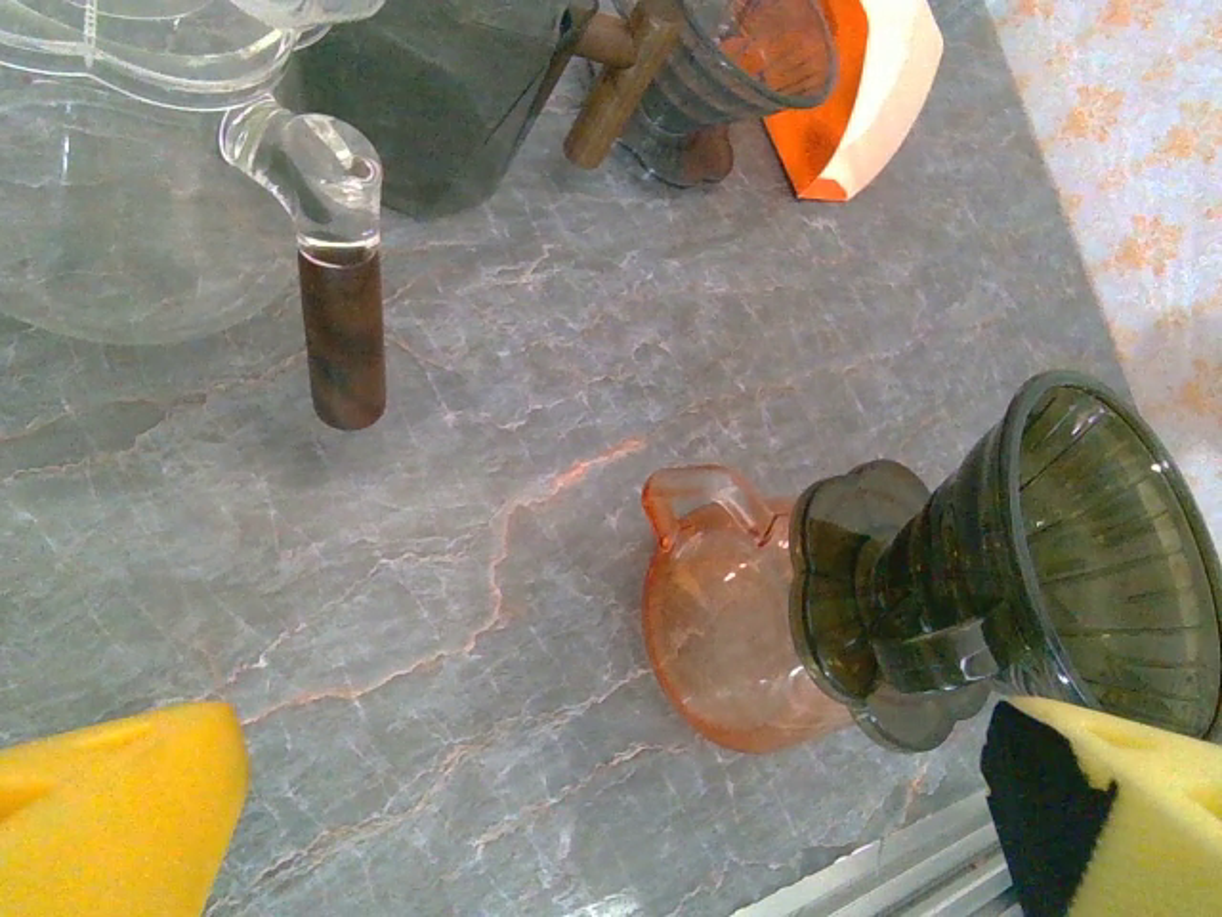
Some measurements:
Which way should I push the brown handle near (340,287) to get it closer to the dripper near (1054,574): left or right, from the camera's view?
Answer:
right
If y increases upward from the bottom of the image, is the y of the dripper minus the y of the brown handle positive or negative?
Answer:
negative
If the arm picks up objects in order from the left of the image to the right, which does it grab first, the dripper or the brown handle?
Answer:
the brown handle
